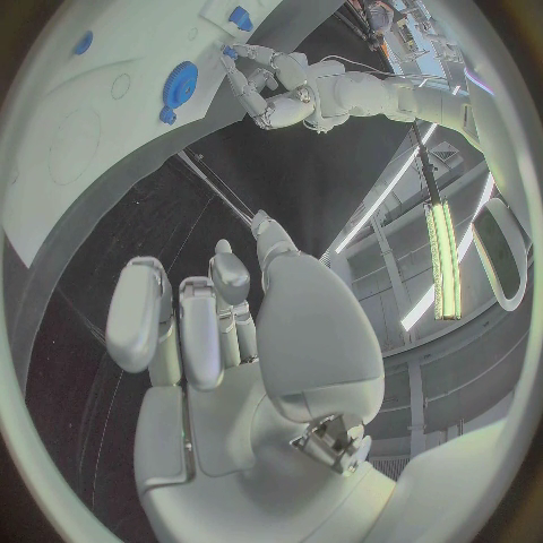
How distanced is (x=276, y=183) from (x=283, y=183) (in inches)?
1.72

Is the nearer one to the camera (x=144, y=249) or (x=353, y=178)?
(x=144, y=249)

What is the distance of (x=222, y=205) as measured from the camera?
0.869 m

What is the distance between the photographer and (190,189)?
728 mm

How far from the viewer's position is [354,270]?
9.462 ft

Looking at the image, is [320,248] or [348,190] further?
[320,248]

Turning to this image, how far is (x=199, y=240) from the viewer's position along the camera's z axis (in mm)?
756

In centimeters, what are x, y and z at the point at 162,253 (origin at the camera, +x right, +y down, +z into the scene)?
(-48.4, -6.3, 61.6)

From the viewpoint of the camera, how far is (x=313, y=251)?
4.011 feet

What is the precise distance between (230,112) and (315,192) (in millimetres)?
703

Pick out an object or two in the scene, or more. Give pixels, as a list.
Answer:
- knob (180, 85)

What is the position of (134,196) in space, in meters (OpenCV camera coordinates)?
(-0.593, -0.269, 0.503)

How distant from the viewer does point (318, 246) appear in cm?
119.7

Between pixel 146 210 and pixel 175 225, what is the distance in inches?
6.25

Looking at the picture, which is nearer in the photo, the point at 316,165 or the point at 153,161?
the point at 153,161

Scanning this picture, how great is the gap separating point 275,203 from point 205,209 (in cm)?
46.1

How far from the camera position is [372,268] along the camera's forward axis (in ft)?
8.296

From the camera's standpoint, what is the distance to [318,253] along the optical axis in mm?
1237
